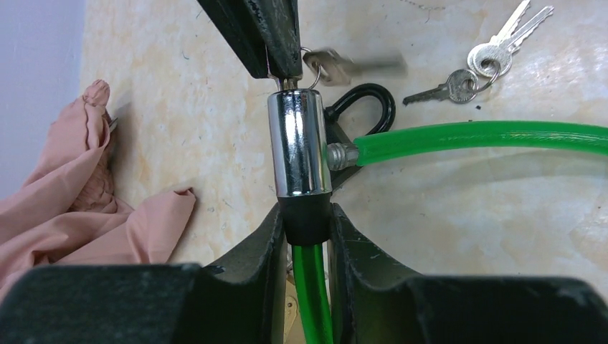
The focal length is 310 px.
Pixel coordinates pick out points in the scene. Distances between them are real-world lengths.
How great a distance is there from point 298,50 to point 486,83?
0.117m

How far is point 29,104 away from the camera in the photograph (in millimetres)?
525

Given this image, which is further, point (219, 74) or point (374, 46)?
point (219, 74)

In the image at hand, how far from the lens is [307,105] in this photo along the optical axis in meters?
0.112

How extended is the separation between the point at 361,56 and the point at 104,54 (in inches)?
19.14

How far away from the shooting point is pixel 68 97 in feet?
1.881

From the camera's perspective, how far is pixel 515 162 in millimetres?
161

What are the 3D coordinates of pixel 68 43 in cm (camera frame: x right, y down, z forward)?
(-45.9, -24.5, 58.4)

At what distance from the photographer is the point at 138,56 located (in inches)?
17.05

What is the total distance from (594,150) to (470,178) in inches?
2.18

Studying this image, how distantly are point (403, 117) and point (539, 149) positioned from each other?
0.075m

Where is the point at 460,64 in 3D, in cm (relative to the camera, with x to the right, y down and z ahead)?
(9.0, -6.4, 18.2)

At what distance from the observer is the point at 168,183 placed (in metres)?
0.354

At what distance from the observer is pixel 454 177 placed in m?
0.179

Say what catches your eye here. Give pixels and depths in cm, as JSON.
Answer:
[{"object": "chrome lock", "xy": [299, 143], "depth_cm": 11.2}]

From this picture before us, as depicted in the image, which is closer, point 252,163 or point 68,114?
point 252,163

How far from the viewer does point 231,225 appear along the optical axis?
28.5 cm

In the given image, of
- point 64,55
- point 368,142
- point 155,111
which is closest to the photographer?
point 368,142
